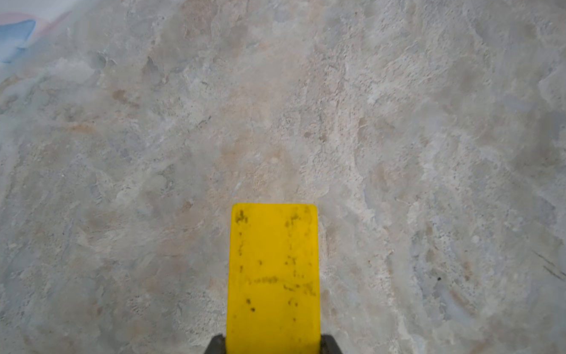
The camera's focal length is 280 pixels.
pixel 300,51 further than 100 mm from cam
yes
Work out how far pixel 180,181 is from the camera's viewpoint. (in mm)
229 mm
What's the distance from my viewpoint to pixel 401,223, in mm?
213 mm
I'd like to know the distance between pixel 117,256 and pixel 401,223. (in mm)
215 mm
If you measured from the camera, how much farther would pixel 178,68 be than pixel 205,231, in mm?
47 mm
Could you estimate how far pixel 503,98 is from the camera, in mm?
242 mm
